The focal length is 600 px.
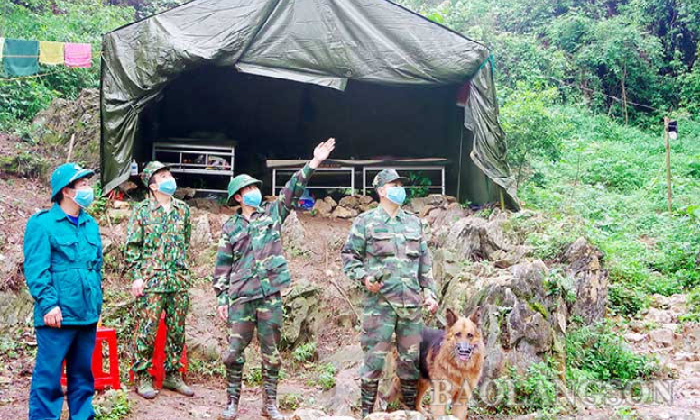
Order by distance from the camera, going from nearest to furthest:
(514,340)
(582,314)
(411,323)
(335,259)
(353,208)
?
1. (411,323)
2. (514,340)
3. (582,314)
4. (335,259)
5. (353,208)

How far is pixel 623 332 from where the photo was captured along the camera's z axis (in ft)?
22.5

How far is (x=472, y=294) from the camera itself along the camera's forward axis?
18.5 feet

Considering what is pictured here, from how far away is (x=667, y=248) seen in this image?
912cm

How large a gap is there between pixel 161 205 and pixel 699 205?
9125mm

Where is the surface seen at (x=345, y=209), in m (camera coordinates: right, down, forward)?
(-0.06, -0.01, 9.41)

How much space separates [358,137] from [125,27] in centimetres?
477

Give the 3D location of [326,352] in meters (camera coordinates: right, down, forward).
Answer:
(-0.24, 1.45, 6.11)

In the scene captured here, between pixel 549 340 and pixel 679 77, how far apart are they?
15132 millimetres

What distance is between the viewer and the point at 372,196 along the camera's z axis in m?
10.2

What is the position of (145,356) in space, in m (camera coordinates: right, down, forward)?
(-1.55, 1.11, 4.57)

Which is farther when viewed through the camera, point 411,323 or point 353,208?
point 353,208

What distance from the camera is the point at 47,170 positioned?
29.1ft

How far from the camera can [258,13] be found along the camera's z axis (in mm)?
7992

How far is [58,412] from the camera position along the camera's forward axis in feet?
12.1

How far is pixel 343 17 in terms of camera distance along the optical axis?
8.27 metres

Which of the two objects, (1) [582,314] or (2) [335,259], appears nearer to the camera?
(1) [582,314]

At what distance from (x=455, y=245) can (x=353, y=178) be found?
331 centimetres

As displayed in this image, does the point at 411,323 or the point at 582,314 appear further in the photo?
the point at 582,314

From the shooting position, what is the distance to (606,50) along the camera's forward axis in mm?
17281

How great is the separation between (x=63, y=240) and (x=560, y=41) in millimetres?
17694

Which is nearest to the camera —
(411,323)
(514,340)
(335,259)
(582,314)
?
(411,323)

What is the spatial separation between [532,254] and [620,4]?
15.5 m
